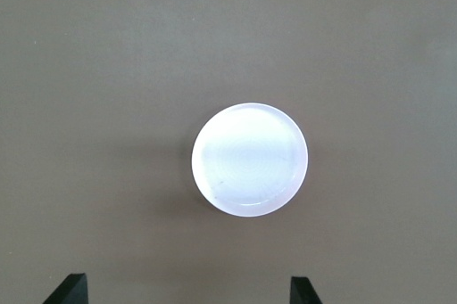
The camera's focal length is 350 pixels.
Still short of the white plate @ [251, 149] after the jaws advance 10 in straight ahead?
yes
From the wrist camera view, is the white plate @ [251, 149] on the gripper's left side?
no
